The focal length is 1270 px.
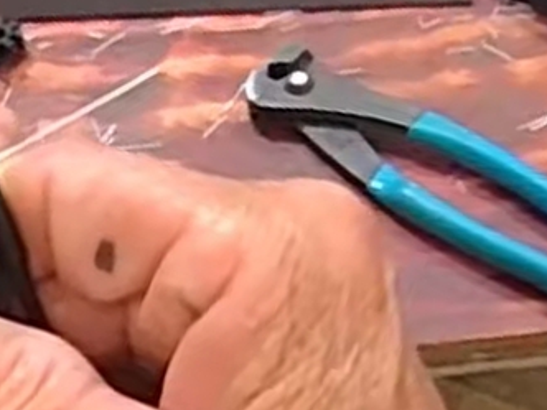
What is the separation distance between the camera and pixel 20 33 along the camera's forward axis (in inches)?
19.70

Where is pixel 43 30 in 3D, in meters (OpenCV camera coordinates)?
(-0.090, -0.069, 0.503)

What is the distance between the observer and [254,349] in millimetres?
184

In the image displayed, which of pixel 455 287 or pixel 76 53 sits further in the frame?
pixel 76 53

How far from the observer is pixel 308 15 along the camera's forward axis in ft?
1.65

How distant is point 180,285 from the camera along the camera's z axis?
0.19m

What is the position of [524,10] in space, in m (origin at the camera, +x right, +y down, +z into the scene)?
(0.100, -0.077, 0.494)

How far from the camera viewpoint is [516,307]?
41.5cm

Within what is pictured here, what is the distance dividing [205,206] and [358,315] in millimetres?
29

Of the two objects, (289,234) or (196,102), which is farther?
(196,102)

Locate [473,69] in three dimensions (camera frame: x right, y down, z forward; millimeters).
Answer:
(77, -52, 479)

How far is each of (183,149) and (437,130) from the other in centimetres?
9.5

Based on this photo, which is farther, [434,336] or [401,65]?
[401,65]

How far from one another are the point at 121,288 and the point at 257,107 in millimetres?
273

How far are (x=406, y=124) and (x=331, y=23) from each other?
0.07 meters

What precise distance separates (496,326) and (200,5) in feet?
0.61

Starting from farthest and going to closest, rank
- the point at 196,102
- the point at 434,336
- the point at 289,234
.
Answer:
the point at 196,102, the point at 434,336, the point at 289,234

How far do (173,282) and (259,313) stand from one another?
0.02 m

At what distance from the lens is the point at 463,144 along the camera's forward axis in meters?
0.44

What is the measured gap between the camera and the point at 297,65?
0.47 metres

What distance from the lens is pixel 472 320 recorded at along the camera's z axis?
41.4 centimetres

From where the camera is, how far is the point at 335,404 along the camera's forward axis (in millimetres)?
182

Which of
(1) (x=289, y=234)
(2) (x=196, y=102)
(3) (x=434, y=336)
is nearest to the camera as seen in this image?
(1) (x=289, y=234)
